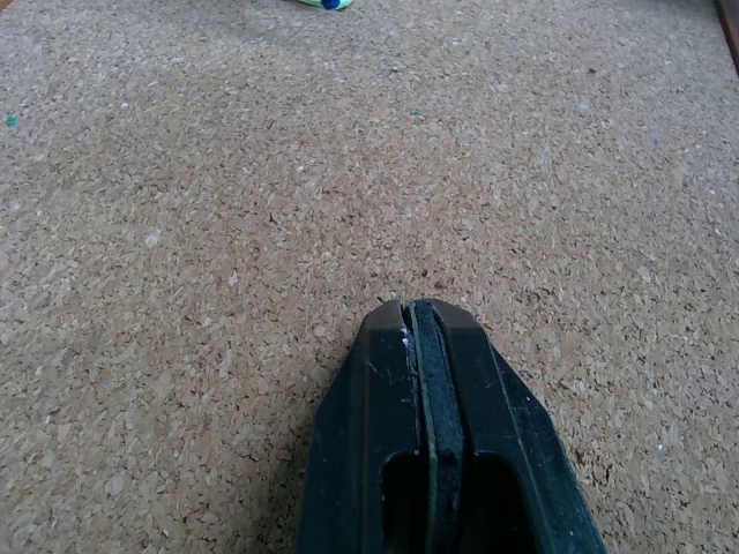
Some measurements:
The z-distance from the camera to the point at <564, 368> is 103mm.
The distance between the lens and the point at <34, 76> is 139mm.
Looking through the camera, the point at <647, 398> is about 101mm away.
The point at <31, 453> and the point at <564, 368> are 110mm apart.
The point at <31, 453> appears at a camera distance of 86mm.
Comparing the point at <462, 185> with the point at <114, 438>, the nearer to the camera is the point at <114, 438>.
